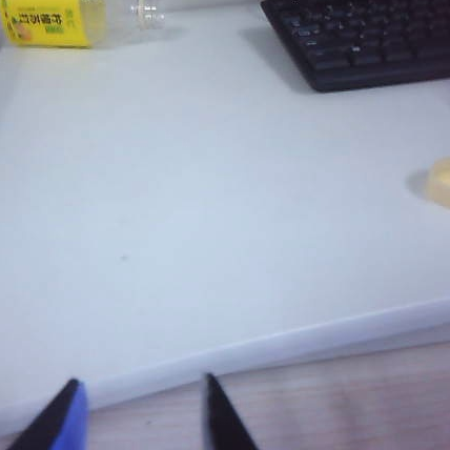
[request] Is the keyboard at [447, 26] beyond where the jaws end up after a 0.2m advance along their pointing direction? Answer in JSON.
[reply] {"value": true}
[request] how far is the keyboard at [447, 26] off the gripper centerline, left or right? Report lengths in metres. No need to be exact. Answer in JSON. Use signs: + is left.
[reply] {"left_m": -0.21}
